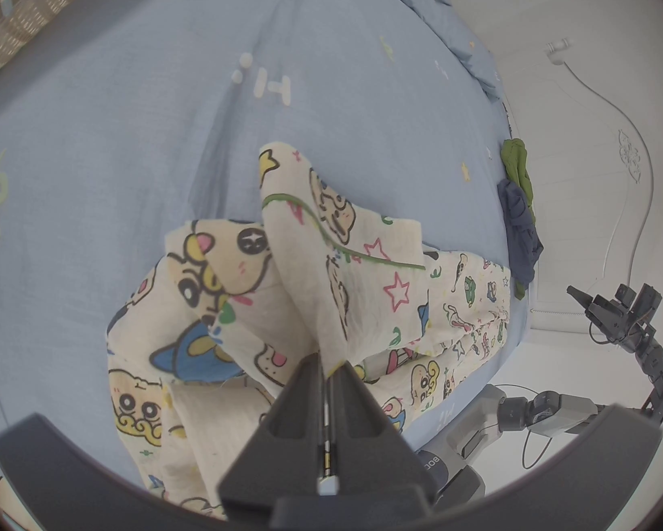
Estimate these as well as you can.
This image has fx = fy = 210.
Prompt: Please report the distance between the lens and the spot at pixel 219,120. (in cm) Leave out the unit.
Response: 10

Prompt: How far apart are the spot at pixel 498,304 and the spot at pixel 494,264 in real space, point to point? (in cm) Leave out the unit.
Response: 8

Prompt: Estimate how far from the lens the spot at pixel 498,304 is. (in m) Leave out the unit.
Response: 0.34

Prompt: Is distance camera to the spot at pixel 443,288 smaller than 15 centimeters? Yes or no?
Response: No.

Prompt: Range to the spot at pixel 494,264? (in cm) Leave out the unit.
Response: 34

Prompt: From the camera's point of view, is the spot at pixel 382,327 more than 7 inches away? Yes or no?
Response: No.

